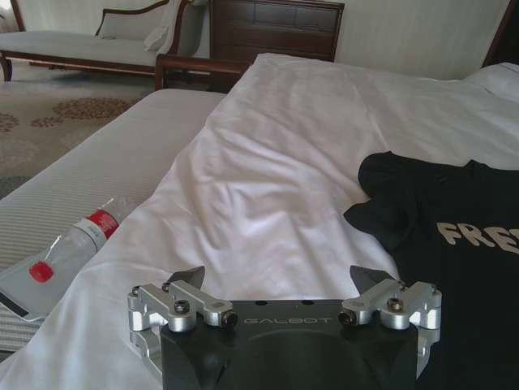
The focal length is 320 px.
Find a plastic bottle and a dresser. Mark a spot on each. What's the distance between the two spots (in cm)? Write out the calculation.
Plastic bottle: pixel (62, 260), depth ≈ 51.3 cm
Dresser: pixel (247, 28), depth ≈ 280.6 cm
Gap across the image ≈ 162.9 cm
Depth gap = 280.6 - 51.3 = 229.3 cm
Total distance = √(gap across the image² + depth gap²) = √(162.9² + 229.3²) = 281.3 cm
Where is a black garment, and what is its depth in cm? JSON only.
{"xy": [446, 219], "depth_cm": 47.2}
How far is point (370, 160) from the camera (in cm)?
56.7
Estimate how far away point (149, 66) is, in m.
2.79
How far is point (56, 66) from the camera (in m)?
3.45
